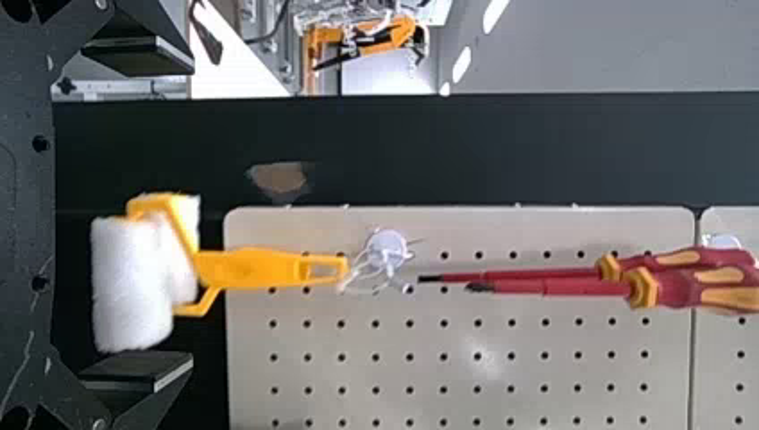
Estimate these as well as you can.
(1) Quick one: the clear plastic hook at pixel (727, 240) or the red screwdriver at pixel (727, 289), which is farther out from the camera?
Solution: the clear plastic hook
